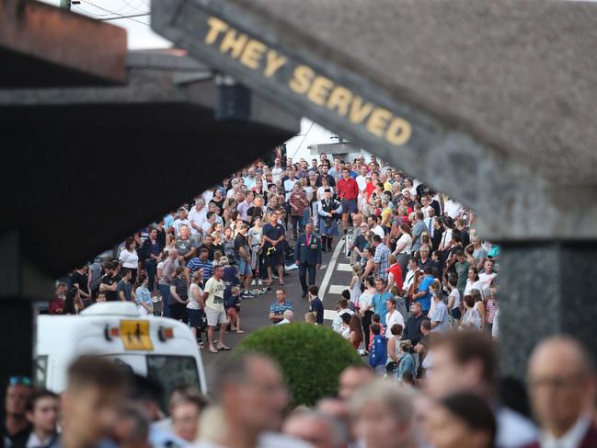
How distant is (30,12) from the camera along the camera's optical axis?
18.1 meters

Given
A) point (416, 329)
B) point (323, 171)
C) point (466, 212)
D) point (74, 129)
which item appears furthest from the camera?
point (323, 171)

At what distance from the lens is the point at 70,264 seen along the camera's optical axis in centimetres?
2548

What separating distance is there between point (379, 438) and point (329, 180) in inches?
2573

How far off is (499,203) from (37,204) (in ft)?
27.7

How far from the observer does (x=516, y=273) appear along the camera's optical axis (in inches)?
633

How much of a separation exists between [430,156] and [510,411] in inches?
120

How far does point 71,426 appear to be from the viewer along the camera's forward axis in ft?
38.6

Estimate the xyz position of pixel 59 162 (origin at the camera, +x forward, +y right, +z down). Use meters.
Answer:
(22.81, -2.11, -0.54)

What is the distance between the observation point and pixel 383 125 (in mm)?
16484

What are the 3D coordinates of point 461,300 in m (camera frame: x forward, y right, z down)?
(50.91, 3.20, 1.50)

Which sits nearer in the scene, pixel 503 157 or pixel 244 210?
pixel 503 157

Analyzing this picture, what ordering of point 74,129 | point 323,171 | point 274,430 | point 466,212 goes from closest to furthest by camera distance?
point 274,430
point 74,129
point 466,212
point 323,171

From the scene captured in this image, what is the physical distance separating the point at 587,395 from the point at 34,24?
770 centimetres

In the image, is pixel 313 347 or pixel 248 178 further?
pixel 248 178

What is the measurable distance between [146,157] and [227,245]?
135 feet

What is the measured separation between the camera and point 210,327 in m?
54.9

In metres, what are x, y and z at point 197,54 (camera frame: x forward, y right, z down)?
(17.66, -0.69, -1.15)

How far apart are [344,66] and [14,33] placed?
2.41 meters

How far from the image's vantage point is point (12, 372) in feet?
75.6

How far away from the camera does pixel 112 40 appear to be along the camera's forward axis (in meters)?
19.3

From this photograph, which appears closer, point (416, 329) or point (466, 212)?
point (416, 329)

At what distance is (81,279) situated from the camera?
5975 centimetres
